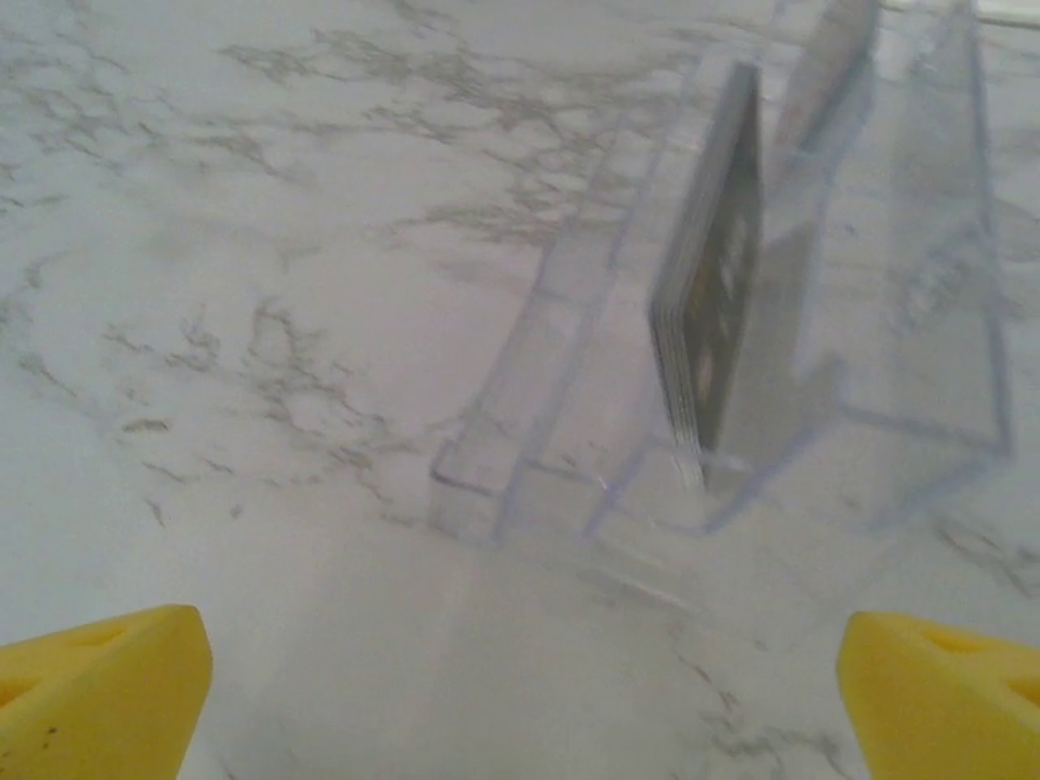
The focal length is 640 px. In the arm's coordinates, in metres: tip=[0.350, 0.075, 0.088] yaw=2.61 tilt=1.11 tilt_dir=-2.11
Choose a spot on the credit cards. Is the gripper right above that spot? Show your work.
Credit cards: pixel (715, 311)
Where the gripper would land: (525, 744)
Offset right in the image ≈ 0.039 m
Offset up in the image ≈ 0.067 m
Image right, in the arm's axes = (cos(yaw), sin(yaw)) = (cos(2.61), sin(2.61)) = (-0.862, 0.507)
Image up, in the arm's axes = (-sin(yaw), cos(yaw)) = (-0.507, -0.862)
Move = offset right × image right + offset up × image up = 0.039 × (-0.862, 0.507) + 0.067 × (-0.507, -0.862) = (-0.068, -0.038) m
New position = tip + move = (0.350, 0.075) + (-0.068, -0.038) = (0.282, 0.037) m
Length of the move = √((-0.068)² + (-0.038)²) = 0.078 m
Lined up (within 0.02 m)? 0.078 ≥ 0.02, so no
